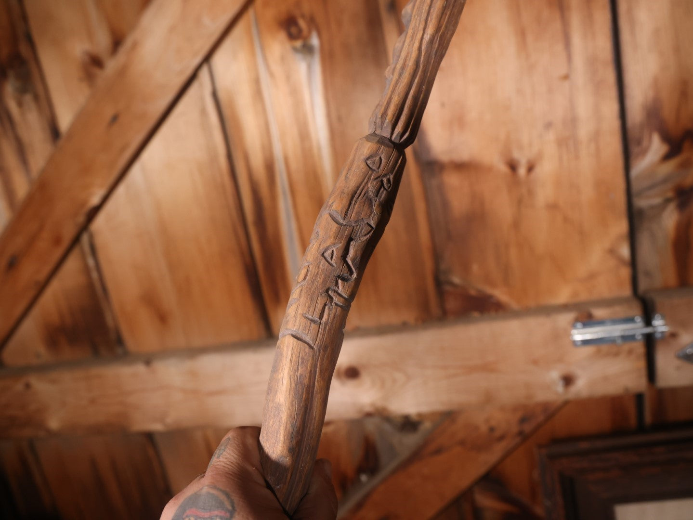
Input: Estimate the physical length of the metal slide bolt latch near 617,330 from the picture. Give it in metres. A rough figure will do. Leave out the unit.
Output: 0.14
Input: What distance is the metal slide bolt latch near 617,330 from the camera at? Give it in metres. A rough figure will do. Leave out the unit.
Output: 0.92
